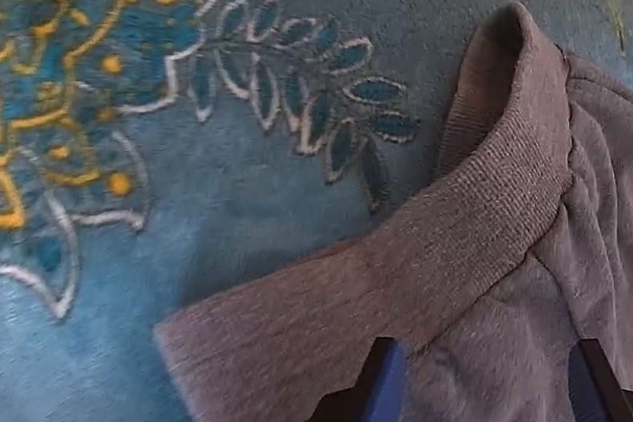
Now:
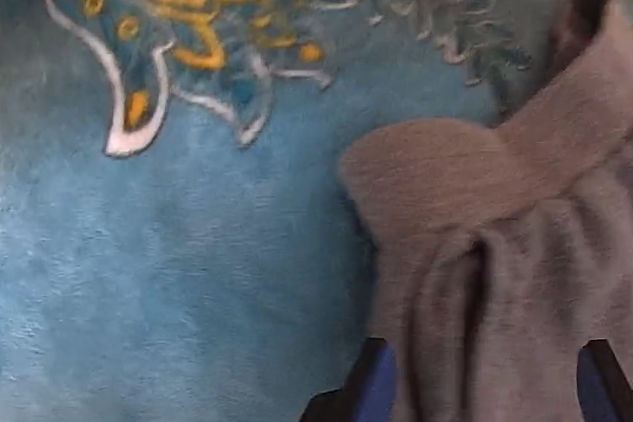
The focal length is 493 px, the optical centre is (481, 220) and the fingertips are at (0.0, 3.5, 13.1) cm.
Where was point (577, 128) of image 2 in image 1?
[463, 242]
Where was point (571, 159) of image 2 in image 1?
[451, 289]
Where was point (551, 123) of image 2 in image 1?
[431, 236]
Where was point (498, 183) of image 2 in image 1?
[336, 354]
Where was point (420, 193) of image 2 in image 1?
[231, 397]
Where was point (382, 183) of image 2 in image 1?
[192, 381]
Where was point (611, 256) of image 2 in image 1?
[501, 396]
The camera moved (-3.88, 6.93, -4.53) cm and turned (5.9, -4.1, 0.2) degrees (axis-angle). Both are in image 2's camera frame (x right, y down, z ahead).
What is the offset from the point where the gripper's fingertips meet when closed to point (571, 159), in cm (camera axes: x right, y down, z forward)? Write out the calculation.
Match in image 1: (451, 289)
Lens distortion: small
With the camera's turn undone = (451, 289) rotated by (-5.9, 4.1, -0.2) degrees = (486, 342)
Parallax in y = 342 - 159 = 183 px
Pixels from centre = 342 - 220 = 122 px
Depth = (focal length * move down - pixels from centre * move ahead) / parallax = (493 * 6.93 - 122 * (-4.53)) / 183 = (3416.49 - (-552.66)) / 183 = 3969.15 / 183 = 21.7 cm
Right of the camera = (x - centre x) * depth / focal length = (571 - 481) * 21.7 / 493 = 4.0 cm
Down from the camera = (y - centre y) * depth / focal length = (159 - 220) * 21.7 / 493 = -2.7 cm
Offset = (right, down, depth) - fingertips = (4.0, -2.7, 21.7) - (0.0, 3.5, 13.1) = (4.0, -6.2, 8.6) cm
Between the fingers? no
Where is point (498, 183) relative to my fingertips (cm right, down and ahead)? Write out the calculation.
Match in image 1: (336, 354)
Lens distortion: small
With the camera's turn undone = (336, 354) rotated by (-5.9, 4.1, -0.2) degrees = (370, 408)
Parallax in y = 408 - 183 = 225 px
Pixels from centre = 408 - 220 = 188 px
Depth = (focal length * move down - pixels from centre * move ahead) / parallax = (493 * 6.93 - 188 * (-4.53)) / 225 = (3416.49 - (-851.64)) / 225 = 4268.13 / 225 = 19.0 cm
Right of the camera = (x - centre x) * depth / focal length = (498 - 481) * 19.0 / 493 = 0.7 cm
Down from the camera = (y - centre y) * depth / focal length = (183 - 220) * 19.0 / 493 = -1.4 cm
Offset = (right, down, depth) - fingertips = (0.7, -1.4, 19.0) - (0.0, 3.5, 13.1) = (0.7, -4.9, 5.9) cm
Between the fingers? no
